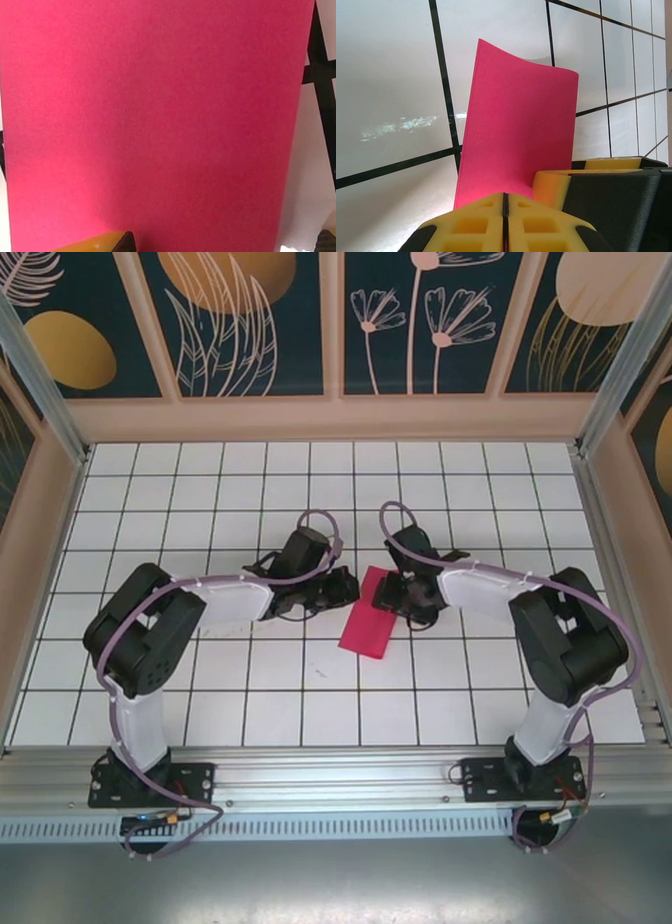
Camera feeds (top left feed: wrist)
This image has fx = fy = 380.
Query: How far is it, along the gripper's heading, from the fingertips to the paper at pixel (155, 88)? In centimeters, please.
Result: 1.6 centimeters
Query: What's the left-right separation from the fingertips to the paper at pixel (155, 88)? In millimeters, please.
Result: left: 18 millimeters
